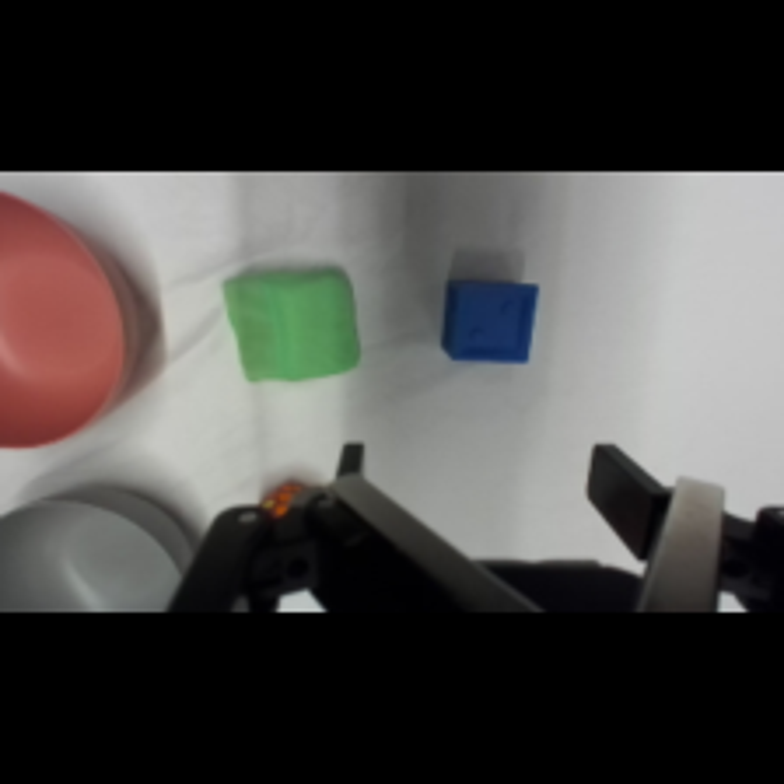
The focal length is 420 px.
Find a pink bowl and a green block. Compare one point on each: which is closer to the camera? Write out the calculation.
Pink bowl: pixel (68, 320), depth ≈ 33.4 cm
Green block: pixel (288, 323), depth ≈ 30.0 cm
Compare the depths: 30.0 < 33.4
Closer to the camera: green block
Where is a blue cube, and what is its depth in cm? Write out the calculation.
Location: (484, 323)
Edge pixels: (488, 358), (492, 285)
Apparent size = √((492 - 488)² + (358 - 285)²) = 73 px
Physical size ≈ 5.0 cm
Depth = focal length · physical size / apparent size = 420 · 5.0 / 73 = 28.8 cm
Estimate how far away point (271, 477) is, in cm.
37.2
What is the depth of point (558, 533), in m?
0.39
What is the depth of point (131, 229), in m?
0.32
